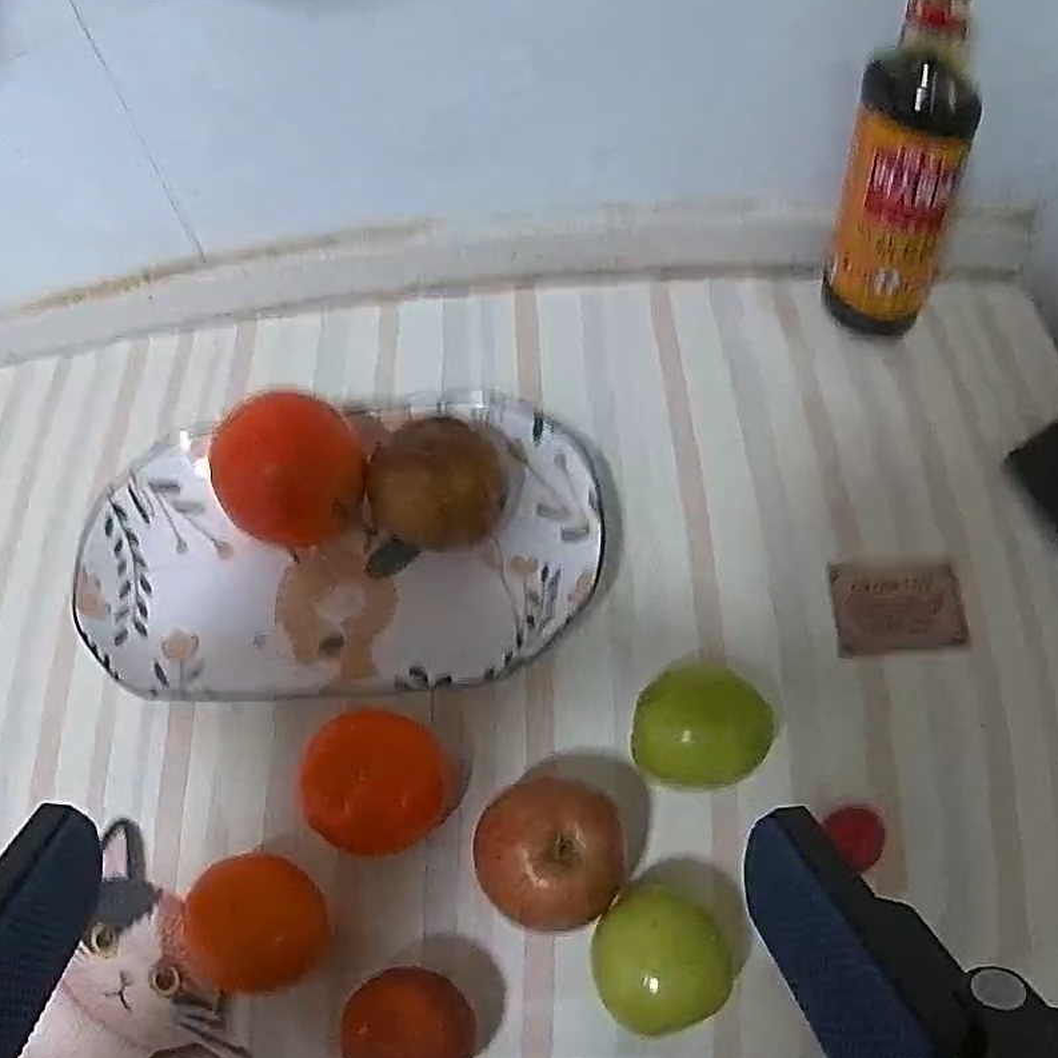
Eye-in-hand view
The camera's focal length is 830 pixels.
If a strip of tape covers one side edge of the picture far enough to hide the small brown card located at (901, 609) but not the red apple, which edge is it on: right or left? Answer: right
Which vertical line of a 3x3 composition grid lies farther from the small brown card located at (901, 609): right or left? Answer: left
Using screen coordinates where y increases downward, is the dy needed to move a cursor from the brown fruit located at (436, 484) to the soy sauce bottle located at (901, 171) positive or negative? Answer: negative
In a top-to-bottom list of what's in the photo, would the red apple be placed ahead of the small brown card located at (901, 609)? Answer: no
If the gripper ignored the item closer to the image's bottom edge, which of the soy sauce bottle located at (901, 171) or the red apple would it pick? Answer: the soy sauce bottle
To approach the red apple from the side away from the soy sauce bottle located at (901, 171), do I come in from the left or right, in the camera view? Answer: left
